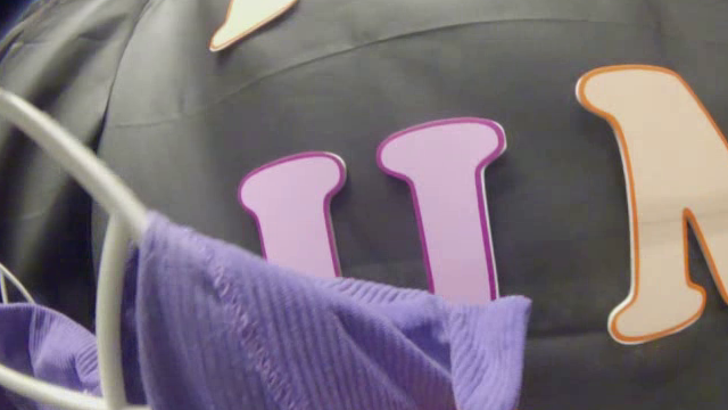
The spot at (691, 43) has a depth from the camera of 25.2 centimeters.
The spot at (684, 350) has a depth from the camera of 22.2 centimeters.
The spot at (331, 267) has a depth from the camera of 38.6 centimeters.
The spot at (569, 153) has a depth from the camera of 28.9 centimeters.
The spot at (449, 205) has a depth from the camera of 32.2 centimeters.
